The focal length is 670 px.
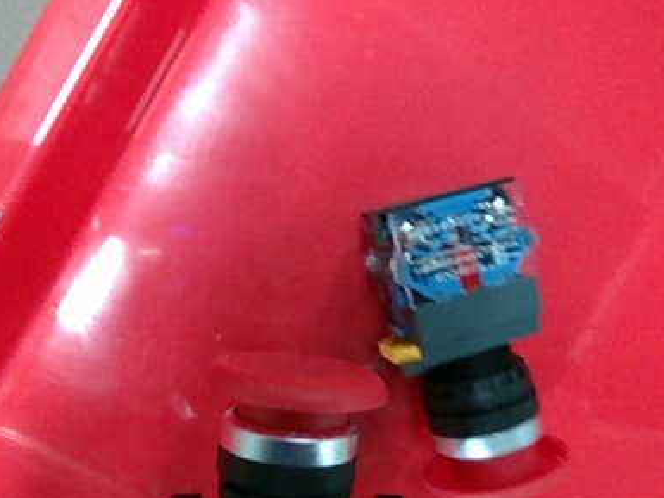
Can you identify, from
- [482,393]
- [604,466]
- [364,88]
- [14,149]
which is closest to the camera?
[14,149]

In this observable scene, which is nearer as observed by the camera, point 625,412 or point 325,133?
point 325,133

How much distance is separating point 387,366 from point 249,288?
0.044 meters

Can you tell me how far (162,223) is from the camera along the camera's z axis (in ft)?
0.564

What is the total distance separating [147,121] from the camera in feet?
0.558

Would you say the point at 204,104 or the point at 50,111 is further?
the point at 204,104

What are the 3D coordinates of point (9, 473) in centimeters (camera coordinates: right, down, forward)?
(-8.3, 5.7, 16.7)

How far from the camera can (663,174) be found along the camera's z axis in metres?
0.200

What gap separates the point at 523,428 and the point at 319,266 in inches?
2.61

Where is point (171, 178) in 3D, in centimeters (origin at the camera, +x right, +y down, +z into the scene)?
(-4.1, -1.8, 17.2)

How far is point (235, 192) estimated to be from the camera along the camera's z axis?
175 millimetres

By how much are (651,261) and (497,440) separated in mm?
82

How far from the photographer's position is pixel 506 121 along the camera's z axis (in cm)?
18.9

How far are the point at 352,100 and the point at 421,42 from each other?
0.99 inches

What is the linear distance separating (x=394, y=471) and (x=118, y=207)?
0.343 ft

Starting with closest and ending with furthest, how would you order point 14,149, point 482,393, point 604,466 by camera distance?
point 14,149 → point 482,393 → point 604,466

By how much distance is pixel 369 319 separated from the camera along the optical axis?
18.4 centimetres

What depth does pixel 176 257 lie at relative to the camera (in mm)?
173

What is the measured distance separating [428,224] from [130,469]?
0.100 m

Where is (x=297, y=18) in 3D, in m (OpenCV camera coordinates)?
(-0.009, -0.060, 0.176)

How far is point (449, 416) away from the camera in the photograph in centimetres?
16.3

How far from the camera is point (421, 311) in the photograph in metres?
0.155

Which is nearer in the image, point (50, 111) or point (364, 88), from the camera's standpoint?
point (50, 111)
